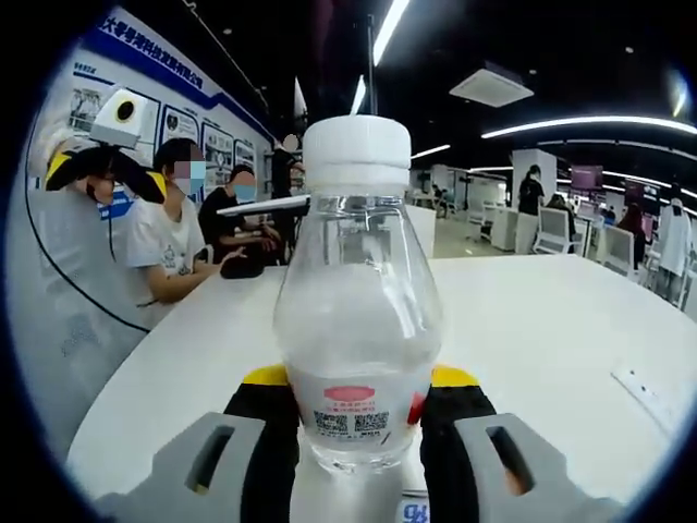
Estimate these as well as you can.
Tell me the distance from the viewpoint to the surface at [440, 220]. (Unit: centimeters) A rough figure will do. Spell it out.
Five hundred one centimetres.
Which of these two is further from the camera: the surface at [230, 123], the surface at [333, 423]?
The surface at [230, 123].
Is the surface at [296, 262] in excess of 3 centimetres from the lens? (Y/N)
Y.
